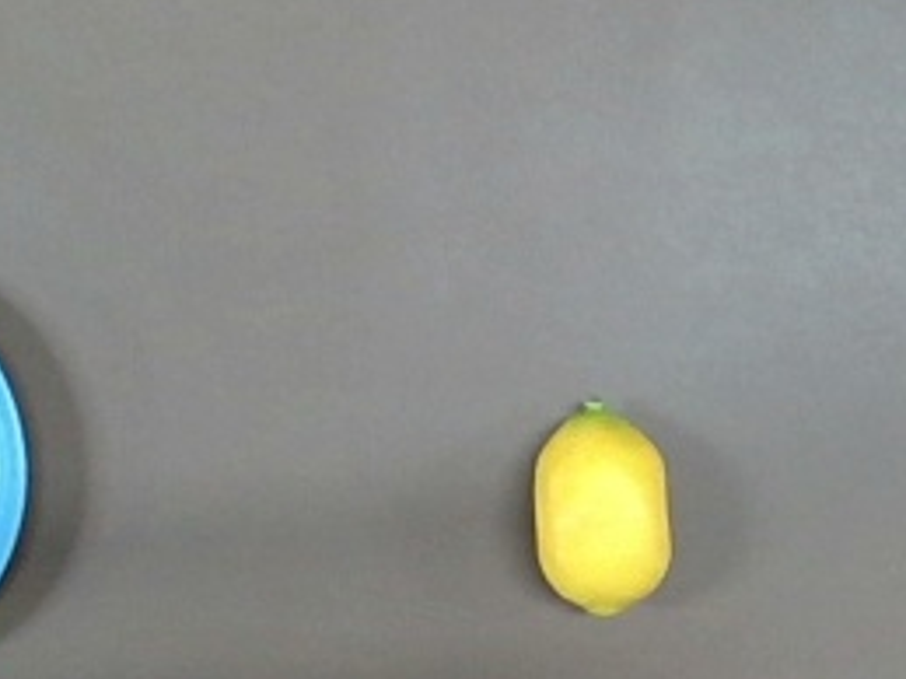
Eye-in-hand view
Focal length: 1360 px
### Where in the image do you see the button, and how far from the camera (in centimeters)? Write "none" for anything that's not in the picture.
none

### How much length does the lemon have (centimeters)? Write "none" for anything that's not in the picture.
The estimated length of the lemon is 9.1 cm.

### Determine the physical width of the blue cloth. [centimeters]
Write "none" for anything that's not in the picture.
none

